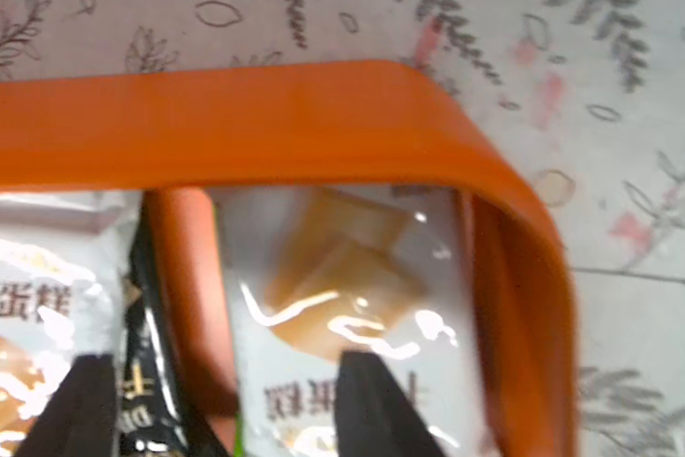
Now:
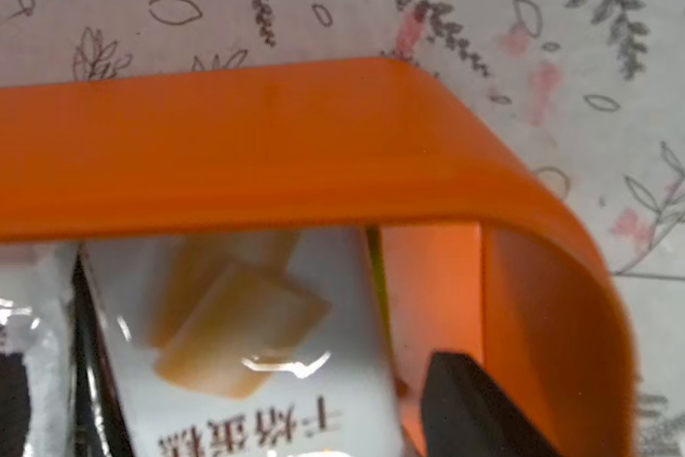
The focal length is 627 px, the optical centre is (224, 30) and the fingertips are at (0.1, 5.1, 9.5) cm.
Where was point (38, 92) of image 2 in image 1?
[95, 81]
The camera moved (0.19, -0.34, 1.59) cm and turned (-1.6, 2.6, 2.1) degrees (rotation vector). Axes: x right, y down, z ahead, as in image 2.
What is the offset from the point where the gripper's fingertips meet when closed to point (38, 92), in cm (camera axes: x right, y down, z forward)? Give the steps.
Match in image 1: (95, 81)
Lens distortion: small
Without the rotation = (95, 81) rotated by (1.6, -2.6, -2.1) degrees = (67, 69)
Disparity in x = 67 - 38 = 29 px
Pixels from centre = 67 - 224 = -157 px
Depth = (focal length * move right - pixels from centre * move ahead) / disparity = (627 * 0.19 - (-157) * 1.59) / 29 = (119.13 - (-249.63)) / 29 = 368.76 / 29 = 12.7 cm
Right of the camera = (x - centre x) * depth / focal length = (38 - 224) * 12.7 / 627 = -3.8 cm
Down from the camera = (y - centre y) * depth / focal length = (92 - 30) * 12.7 / 627 = 1.3 cm
Offset = (right, down, depth) - fingertips = (-3.8, 1.3, 12.7) - (0.1, 5.1, 9.5) = (-3.9, -3.8, 3.2) cm
Would closing now pinch that exact spot? no
